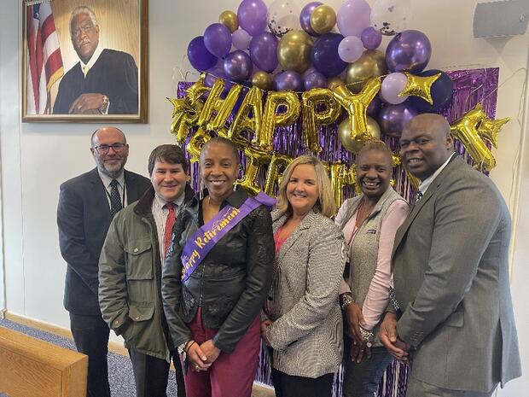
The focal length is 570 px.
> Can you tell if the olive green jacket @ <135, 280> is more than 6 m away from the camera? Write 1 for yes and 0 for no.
0
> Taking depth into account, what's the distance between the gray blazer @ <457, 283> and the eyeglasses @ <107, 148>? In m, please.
1.81 m
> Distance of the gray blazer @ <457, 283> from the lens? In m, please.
2.12 m
